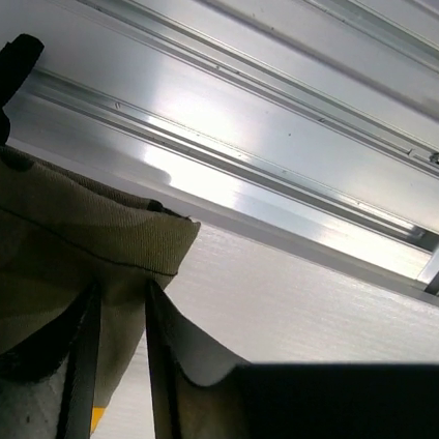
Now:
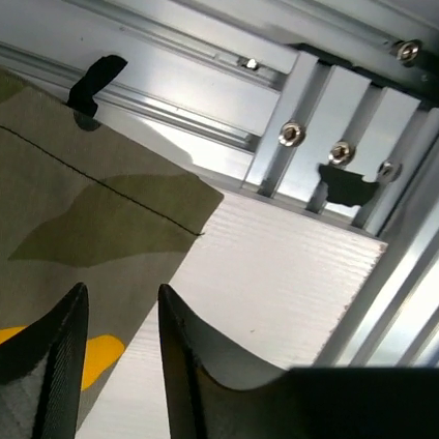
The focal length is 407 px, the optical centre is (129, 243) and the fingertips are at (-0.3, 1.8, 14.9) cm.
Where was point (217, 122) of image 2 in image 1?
[406, 222]
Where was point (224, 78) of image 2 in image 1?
[417, 175]
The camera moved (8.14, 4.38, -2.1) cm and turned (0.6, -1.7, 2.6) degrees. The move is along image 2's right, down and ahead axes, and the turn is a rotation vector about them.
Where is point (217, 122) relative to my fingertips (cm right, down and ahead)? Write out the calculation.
Same point in image 1: (406, 222)
Lens distortion: small
Corrected for the turn = (406, 222) rotated by (-0.6, 1.7, -2.6) degrees = (423, 213)
Shift in x = 423 − 217 = 206 px
Pixels from centre = 423 − 129 = 294 px
Depth = (focal length × move right − pixels from centre × move ahead) / shift = (407 × 8.14 − 294 × (-2.1)) / 206 = (3312.98 − (-617.4)) / 206 = 3930.38 / 206 = 19.1 cm
Right of the camera = (x − centre x) × depth / focal length = (217 − 129) × 19.1 / 407 = 4.1 cm
Down from the camera = (y − centre y) × depth / focal length = (122 − 243) × 19.1 / 407 = -5.7 cm
From the fingertips = (right, down, depth) − fingertips = (4.1, -5.7, 19.1) − (-0.3, 1.8, 14.9) = (4.4, -7.5, 4.2) cm
Is that point where the fingertips would close? no
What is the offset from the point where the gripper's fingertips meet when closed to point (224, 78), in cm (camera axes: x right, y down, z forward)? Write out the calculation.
Same point in image 1: (417, 175)
Lens distortion: small
Corrected for the turn = (417, 175) rotated by (-0.6, 1.7, -2.6) degrees = (432, 164)
Shift in x = 432 − 224 = 208 px
Pixels from centre = 432 − 129 = 303 px
Depth = (focal length × move right − pixels from centre × move ahead) / shift = (407 × 8.14 − 303 × (-2.1)) / 208 = (3312.98 − (-636.3)) / 208 = 3949.28 / 208 = 19.0 cm
Right of the camera = (x − centre x) × depth / focal length = (224 − 129) × 19.0 / 407 = 4.4 cm
Down from the camera = (y − centre y) × depth / focal length = (78 − 243) × 19.0 / 407 = -7.7 cm
From the fingertips = (right, down, depth) − fingertips = (4.4, -7.7, 19.0) − (-0.3, 1.8, 14.9) = (4.7, -9.5, 4.1) cm
Is that point where the fingertips would close? no
